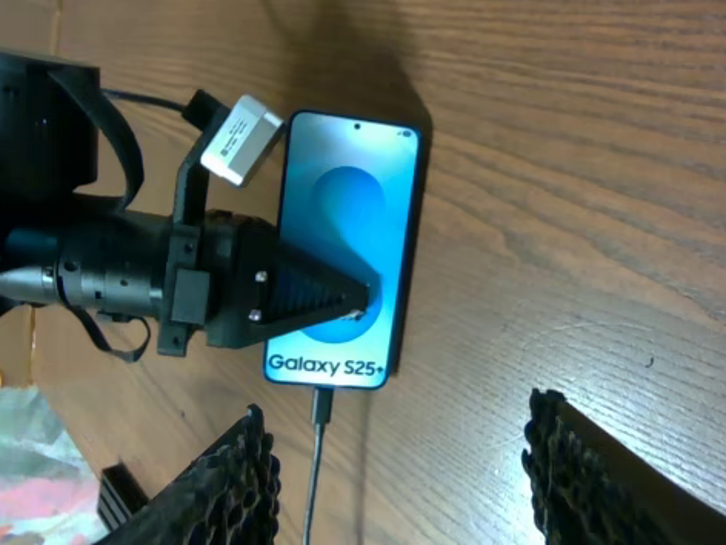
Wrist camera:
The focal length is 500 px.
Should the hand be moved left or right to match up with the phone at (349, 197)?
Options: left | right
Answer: left
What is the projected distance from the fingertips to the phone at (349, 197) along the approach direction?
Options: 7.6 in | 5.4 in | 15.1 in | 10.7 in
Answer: 7.6 in
